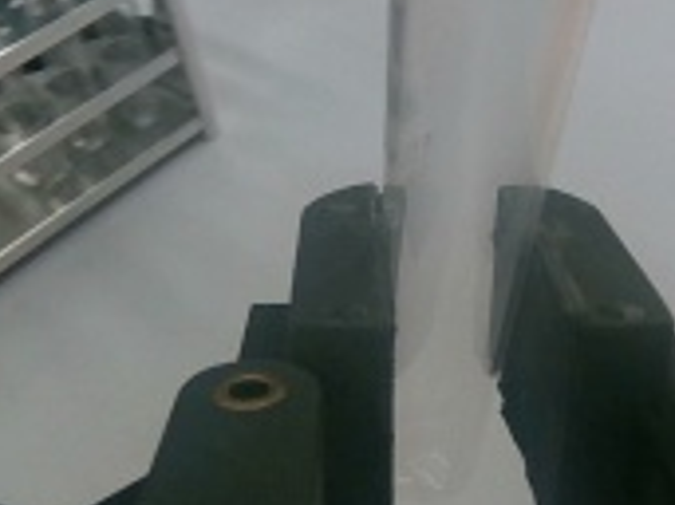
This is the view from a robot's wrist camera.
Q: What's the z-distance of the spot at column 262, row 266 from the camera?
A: The depth is 28.3 cm.
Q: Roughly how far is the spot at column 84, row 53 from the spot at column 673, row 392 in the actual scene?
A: About 25.4 cm.
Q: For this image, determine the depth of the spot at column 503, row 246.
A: About 8.5 cm.
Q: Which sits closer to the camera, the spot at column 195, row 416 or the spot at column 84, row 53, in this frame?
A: The spot at column 195, row 416 is in front.
